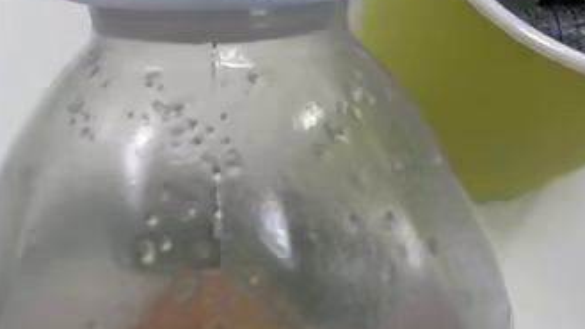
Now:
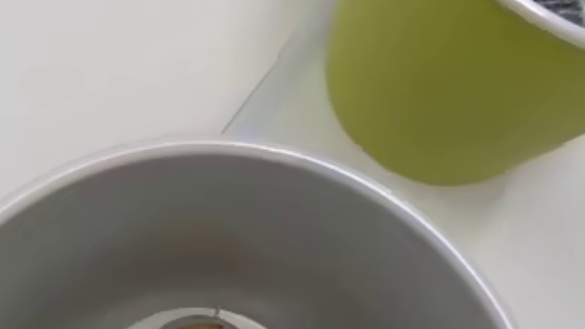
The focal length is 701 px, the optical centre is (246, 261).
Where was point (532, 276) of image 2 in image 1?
[557, 300]
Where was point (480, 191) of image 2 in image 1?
[506, 211]
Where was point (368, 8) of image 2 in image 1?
[381, 28]
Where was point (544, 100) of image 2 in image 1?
[552, 123]
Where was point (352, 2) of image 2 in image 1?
[369, 22]
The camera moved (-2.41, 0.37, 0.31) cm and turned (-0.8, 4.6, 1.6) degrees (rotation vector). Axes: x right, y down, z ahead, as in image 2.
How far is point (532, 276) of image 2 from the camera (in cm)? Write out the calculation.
In image 1: (557, 300)
Lens distortion: small
Corrected for the turn = (557, 300) rotated by (0.8, -4.6, -1.6) degrees = (492, 281)
Parallax in x = 492 - 532 = -40 px
Pixels from centre = 492 - 246 = 246 px
Depth = (focal length × move right - pixels from centre × move ahead) / parallax = (701 × (-2.41) - 246 × 0.31) / (-40) = (-1689.41 - 76.26) / (-40) = -1765.67 / (-40) = 44.1 cm
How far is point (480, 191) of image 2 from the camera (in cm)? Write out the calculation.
In image 1: (506, 211)
Lens distortion: small
Corrected for the turn = (506, 211) rotated by (0.8, -4.6, -1.6) degrees = (442, 196)
Parallax in x = 442 - 480 = -38 px
Pixels from centre = 442 - 246 = 196 px
Depth = (focal length × move right - pixels from centre × move ahead) / parallax = (701 × (-2.41) - 196 × 0.31) / (-38) = (-1689.41 - 60.76) / (-38) = -1750.17 / (-38) = 46.1 cm
